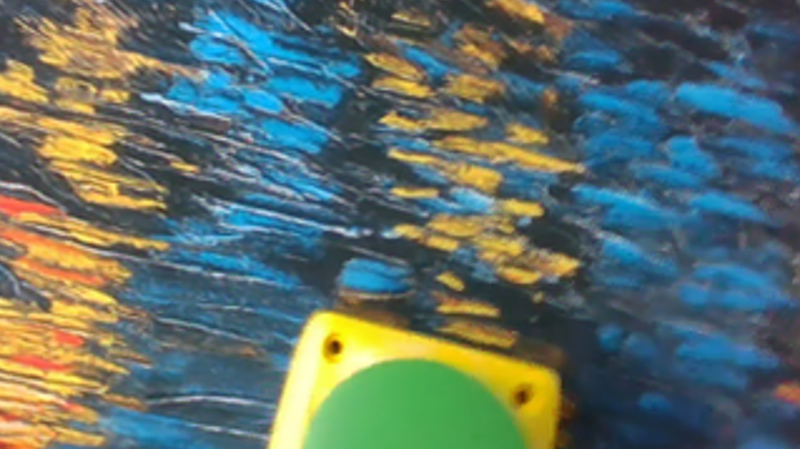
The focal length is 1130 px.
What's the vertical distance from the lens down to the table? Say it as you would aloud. Thirty-seven centimetres
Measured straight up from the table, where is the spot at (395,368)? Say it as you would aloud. Eight centimetres
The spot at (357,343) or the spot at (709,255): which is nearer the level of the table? The spot at (709,255)
